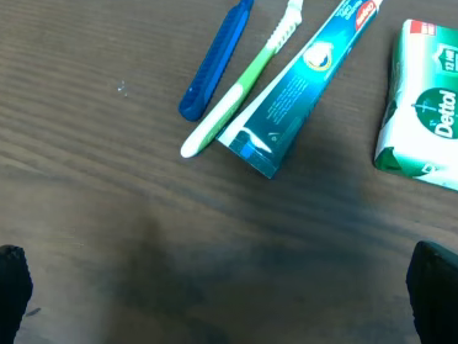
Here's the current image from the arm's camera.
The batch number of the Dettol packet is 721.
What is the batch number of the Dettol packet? Batch number 721
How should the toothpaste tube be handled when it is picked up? Grip gently, without squeezing hard
how far left right up down to get on the blue razor @ <218, 41>
Use centimeters. 0.6 cm right / 1.1 cm up
Is the blue razor @ <218, 41> beyond where the jaws end up after a 30 cm advance along their pointing direction? no
Determine if the green-and-white soap packet @ <446, 111> is positioned left of the end effector. no
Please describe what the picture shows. Several personal care items, including a green-and-white toothbrush, a toothpaste tube, a blue handle-like object and a Dettol packet, lie on a brown wood-grain surface, with black gripper fingers visible at the edges.
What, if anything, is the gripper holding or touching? The gripper does not appear to be holding or touching anything.
